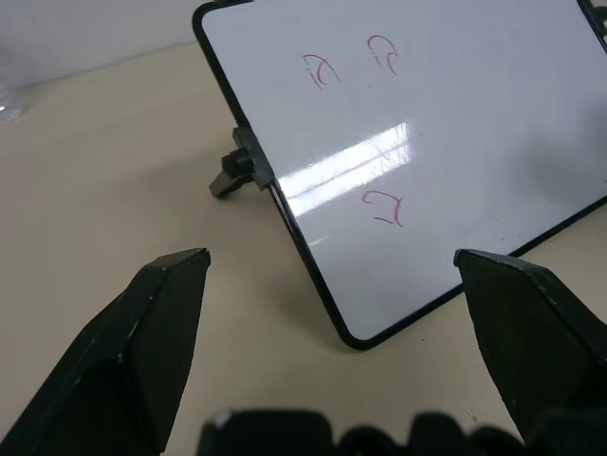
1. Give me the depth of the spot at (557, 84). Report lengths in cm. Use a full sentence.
From the lens, the spot at (557, 84) is about 25.4 cm away.
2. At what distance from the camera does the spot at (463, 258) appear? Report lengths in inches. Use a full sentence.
Seen from the camera, the spot at (463, 258) lies at a depth of 4.0 in.
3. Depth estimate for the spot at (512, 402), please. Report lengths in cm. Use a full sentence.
Looking through the camera, the spot at (512, 402) is about 7.6 cm away.
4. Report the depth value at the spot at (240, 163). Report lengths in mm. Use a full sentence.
The spot at (240, 163) has a depth from the camera of 187 mm.
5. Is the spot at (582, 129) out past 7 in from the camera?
yep
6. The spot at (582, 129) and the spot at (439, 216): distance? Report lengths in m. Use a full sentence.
Taking depth into account, the spot at (582, 129) and the spot at (439, 216) are 0.137 m apart.
